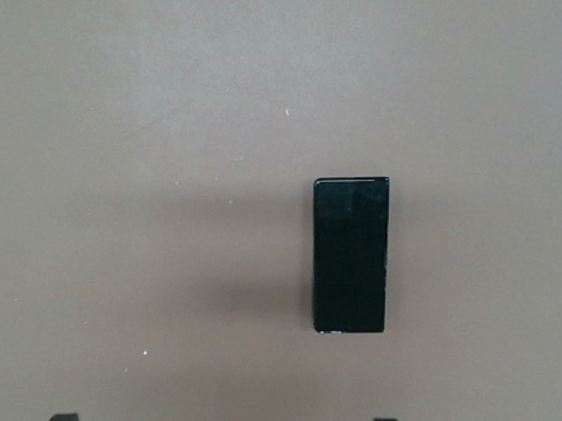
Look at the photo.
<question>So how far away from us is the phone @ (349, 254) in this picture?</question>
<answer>About 48.6 cm.</answer>
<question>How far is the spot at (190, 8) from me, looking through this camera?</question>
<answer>Estimated at 45.3 cm.</answer>
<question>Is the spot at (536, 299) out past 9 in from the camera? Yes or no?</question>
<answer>Yes</answer>
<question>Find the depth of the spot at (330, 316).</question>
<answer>I'd say 49.6 cm.</answer>
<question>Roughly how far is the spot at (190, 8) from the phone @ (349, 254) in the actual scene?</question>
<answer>About 27.0 cm.</answer>
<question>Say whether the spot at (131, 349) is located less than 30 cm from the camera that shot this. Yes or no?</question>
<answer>No</answer>
